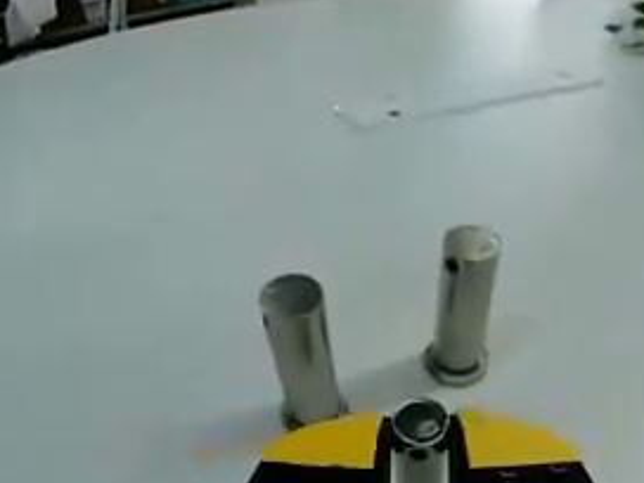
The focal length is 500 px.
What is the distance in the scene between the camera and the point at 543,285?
0.749 feet

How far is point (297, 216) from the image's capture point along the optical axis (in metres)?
0.294

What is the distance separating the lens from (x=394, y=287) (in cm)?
23.9

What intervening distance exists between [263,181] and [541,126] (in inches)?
8.86

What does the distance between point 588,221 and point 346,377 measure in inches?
6.82

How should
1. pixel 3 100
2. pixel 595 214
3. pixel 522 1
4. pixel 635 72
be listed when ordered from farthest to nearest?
1. pixel 522 1
2. pixel 3 100
3. pixel 635 72
4. pixel 595 214

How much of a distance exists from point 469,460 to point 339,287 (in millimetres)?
159

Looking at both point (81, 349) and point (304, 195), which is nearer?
point (81, 349)

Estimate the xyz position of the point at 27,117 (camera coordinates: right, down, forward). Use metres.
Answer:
(-0.337, -0.127, 0.481)

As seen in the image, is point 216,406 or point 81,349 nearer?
point 216,406

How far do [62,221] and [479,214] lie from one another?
269mm

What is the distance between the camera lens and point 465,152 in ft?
1.122

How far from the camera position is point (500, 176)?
31.3cm

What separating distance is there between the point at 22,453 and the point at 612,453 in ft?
0.768

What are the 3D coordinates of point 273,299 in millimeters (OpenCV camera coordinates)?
(-14, 17, 147)

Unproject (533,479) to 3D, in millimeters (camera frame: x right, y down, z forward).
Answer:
(35, 43, 76)

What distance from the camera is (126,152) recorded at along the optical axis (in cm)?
38.3

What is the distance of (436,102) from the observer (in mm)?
418

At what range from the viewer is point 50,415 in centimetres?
18.8

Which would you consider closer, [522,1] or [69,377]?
[69,377]

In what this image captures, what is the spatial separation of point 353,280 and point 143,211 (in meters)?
0.150

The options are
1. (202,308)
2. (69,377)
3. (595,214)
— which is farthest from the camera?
(595,214)

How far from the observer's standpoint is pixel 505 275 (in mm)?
238
